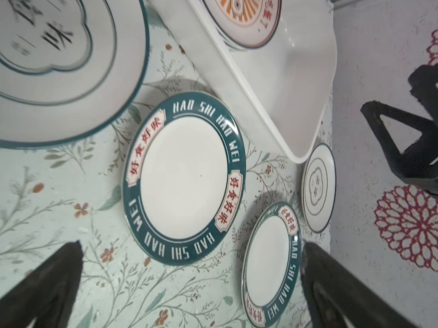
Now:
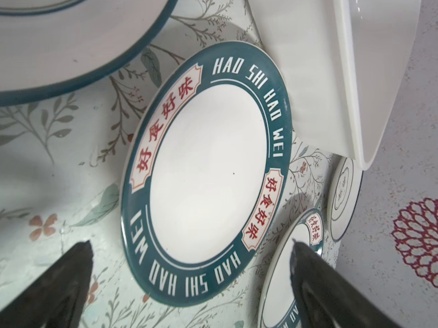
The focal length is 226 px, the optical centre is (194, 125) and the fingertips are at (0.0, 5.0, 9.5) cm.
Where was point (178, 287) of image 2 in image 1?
[166, 252]
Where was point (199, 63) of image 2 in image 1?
[162, 108]
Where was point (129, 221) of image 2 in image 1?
[128, 204]
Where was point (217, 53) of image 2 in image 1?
[173, 100]
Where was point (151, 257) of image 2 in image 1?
[145, 230]
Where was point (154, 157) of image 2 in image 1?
[141, 166]
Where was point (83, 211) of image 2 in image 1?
[102, 201]
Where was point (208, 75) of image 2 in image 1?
[170, 114]
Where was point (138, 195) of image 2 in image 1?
[132, 189]
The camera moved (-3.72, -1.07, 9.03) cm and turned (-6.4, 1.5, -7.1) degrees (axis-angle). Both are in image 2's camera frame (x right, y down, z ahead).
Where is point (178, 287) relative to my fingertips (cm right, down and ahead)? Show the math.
In image 1: (166, 252)
Lens distortion: small
Corrected for the turn = (166, 252) rotated by (6.4, -1.5, 7.1) degrees = (148, 217)
Shift in y = 217 - 287 = -70 px
Pixels from centre = 217 - 125 = 92 px
Depth = (focal length * move down - pixels from centre * move ahead) / shift = (226 * (-1.07) - 92 * 9.03) / (-70) = (-241.82 - 830.76) / (-70) = -1072.58 / (-70) = 15.3 cm
Right of the camera: about -1.0 cm
Down from the camera: about 10.3 cm
Offset = (right, down, depth) - fingertips = (-1.0, 10.3, 15.3) - (0.0, 5.0, 9.5) = (-1.0, 5.3, 5.8) cm
If I closed now, would that point be between the fingertips? no
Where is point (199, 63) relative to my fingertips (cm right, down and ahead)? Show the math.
In image 1: (162, 108)
Lens distortion: small
Corrected for the turn = (162, 108) rotated by (6.4, -1.5, 7.1) degrees = (159, 78)
Shift in x = 159 - 199 = -40 px
Pixels from centre = 159 - 194 = -35 px
Depth = (focal length * move right - pixels from centre * move ahead) / shift = (226 * (-3.72) - (-35) * 9.03) / (-40) = (-840.72 - (-316.05)) / (-40) = -524.67 / (-40) = 13.1 cm
Right of the camera: about 0.3 cm
Down from the camera: about -3.4 cm
Offset = (right, down, depth) - fingertips = (0.3, -3.4, 13.1) - (0.0, 5.0, 9.5) = (0.3, -8.4, 3.6) cm
If I closed now, would that point be between the fingertips? no
